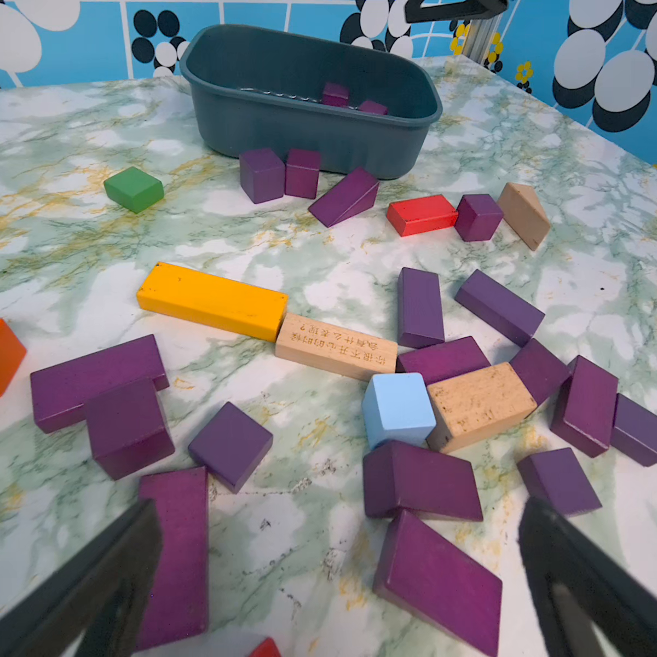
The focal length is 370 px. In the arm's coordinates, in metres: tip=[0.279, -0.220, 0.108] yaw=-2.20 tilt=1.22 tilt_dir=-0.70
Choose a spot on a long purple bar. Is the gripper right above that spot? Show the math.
Long purple bar: pixel (179, 558)
Spot straight below the gripper: (298, 581)
Offset right in the picture: about -0.052 m
Offset up in the picture: about 0.005 m
Picture right, in the arm's axes = (cos(yaw), sin(yaw)) = (cos(-2.20), sin(-2.20)) = (-0.589, -0.808)
Picture up, in the arm's axes = (-sin(yaw), cos(yaw)) = (0.808, -0.589)
Move = offset right * picture right + offset up * picture up = -0.052 * (-0.589, -0.808) + 0.005 * (0.808, -0.589) = (0.035, 0.039) m
New position = tip + move = (0.279, -0.220) + (0.035, 0.039) = (0.314, -0.181) m
Distance to move = sqrt(0.035^2 + 0.039^2) = 0.052 m
Lined up (within 0.02 m)? 0.052 >= 0.02, so no
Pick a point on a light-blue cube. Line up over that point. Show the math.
Light-blue cube: pixel (397, 405)
Spot straight below the gripper: (298, 581)
Offset right in the picture: about 0.046 m
Offset up in the picture: about 0.069 m
Picture right, in the arm's axes = (cos(yaw), sin(yaw)) = (cos(-2.20), sin(-2.20)) = (-0.589, -0.808)
Picture up, in the arm's axes = (-sin(yaw), cos(yaw)) = (0.808, -0.589)
Move = offset right * picture right + offset up * picture up = 0.046 * (-0.589, -0.808) + 0.069 * (0.808, -0.589) = (0.029, -0.078) m
New position = tip + move = (0.279, -0.220) + (0.029, -0.078) = (0.308, -0.298) m
Distance to move = sqrt(0.029^2 + (-0.078)^2) = 0.083 m
Lined up before moving (within 0.02 m)? 0.083 >= 0.02, so no
